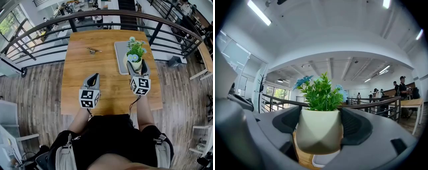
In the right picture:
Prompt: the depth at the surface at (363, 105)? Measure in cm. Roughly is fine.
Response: About 72 cm.

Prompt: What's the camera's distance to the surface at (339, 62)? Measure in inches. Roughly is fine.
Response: About 151 in.

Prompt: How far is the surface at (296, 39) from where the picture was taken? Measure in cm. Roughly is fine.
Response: About 183 cm.

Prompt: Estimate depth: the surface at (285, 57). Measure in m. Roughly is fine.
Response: About 1.62 m.

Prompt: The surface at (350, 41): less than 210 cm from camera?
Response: Yes.

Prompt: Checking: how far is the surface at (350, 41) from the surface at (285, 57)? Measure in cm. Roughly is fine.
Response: About 233 cm.

